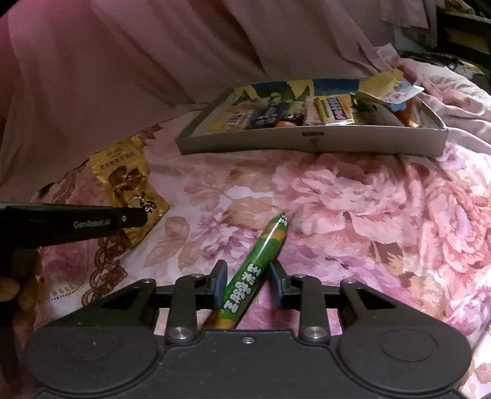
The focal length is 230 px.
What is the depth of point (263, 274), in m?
0.139
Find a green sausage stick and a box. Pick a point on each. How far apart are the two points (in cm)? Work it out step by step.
Green sausage stick: at (241, 290), depth ≈ 12.6 cm
Box: at (425, 141), depth ≈ 19.3 cm
Difference in the image plane ≈ 23.8 cm
Depth difference = 19.3 − 12.6 = 6.7 cm
Total distance = √(difference in the image plane² + depth difference²) = √(23.8² + 6.7²) = 24.7 cm
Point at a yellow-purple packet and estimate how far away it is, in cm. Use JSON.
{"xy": [121, 168], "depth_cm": 20.1}
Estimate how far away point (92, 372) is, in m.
0.034
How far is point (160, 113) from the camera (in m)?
0.494
